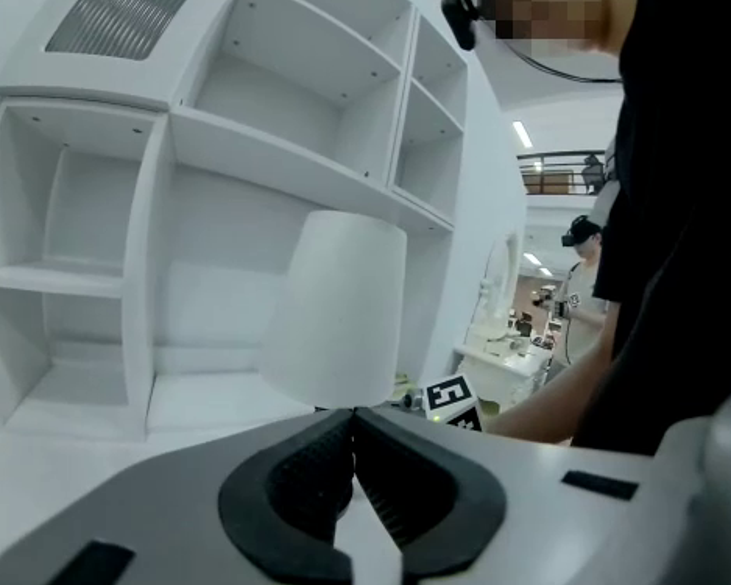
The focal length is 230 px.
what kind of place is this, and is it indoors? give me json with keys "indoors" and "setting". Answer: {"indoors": true, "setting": "a bright room with white furniture and ceiling lights"}
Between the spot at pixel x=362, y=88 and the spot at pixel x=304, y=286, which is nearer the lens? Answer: The spot at pixel x=304, y=286.
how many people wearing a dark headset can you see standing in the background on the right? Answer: there's one person back there with a dark headset on.
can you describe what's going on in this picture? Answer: a black-tipped gripper is pointing at a pale, tapered object in front of a white unit with open cubbies. someone in dark clothes stands close by on the right, with their arm reaching down behind the gripper. further back there's another person, a white dressing table and a railing up high.
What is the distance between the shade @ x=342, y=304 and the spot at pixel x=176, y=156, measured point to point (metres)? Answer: Around 0.505 meters.
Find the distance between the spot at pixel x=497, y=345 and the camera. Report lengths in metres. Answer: Around 1.445 meters.
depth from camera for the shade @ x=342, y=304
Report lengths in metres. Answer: Around 0.208 meters.
